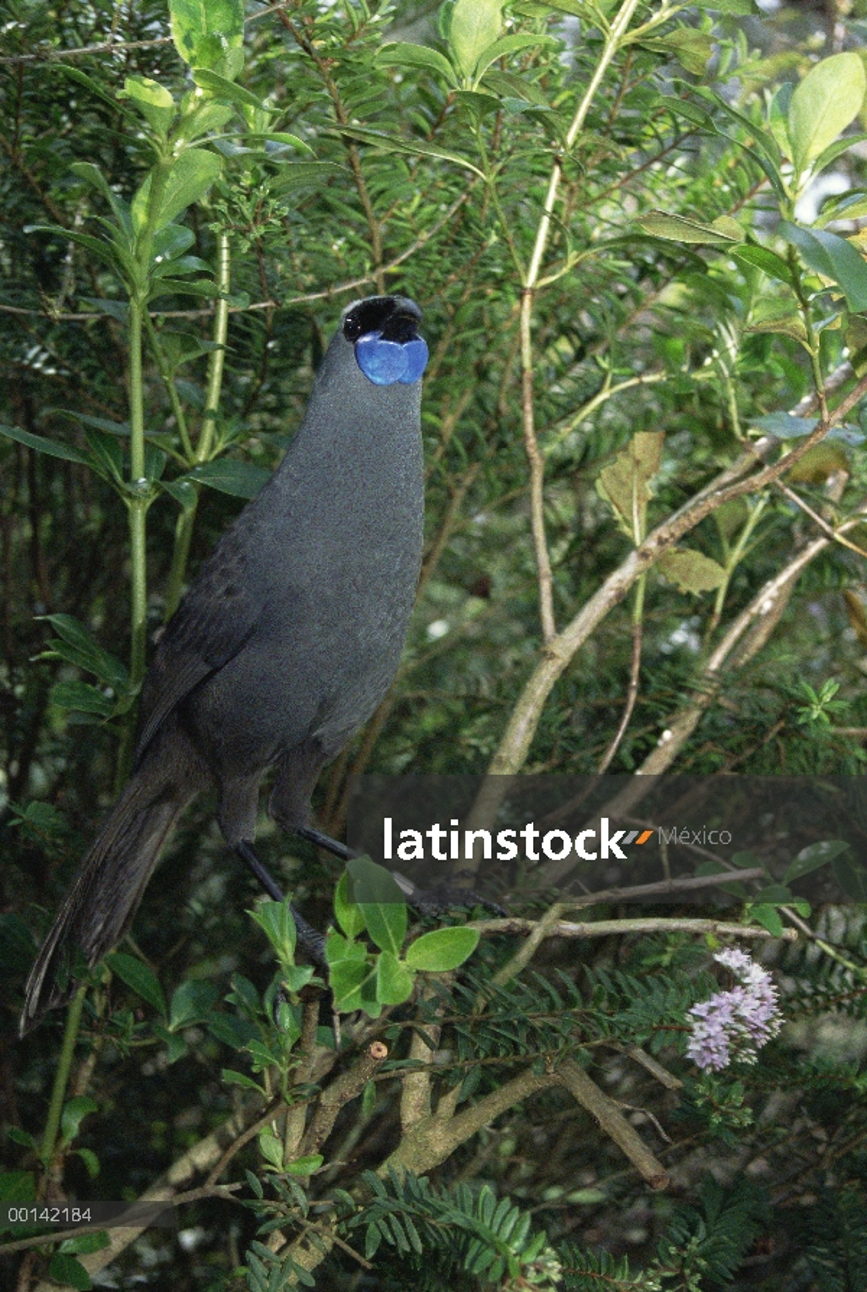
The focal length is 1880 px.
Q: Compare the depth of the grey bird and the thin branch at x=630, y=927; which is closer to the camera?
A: thin branch
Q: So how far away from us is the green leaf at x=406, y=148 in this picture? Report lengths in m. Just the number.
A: 0.783
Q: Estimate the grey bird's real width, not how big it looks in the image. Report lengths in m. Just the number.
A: 0.105
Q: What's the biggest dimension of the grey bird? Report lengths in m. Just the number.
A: 0.394
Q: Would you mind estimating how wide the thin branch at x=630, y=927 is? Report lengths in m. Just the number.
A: 0.006
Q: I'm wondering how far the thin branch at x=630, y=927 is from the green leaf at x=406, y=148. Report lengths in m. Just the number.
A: 0.335
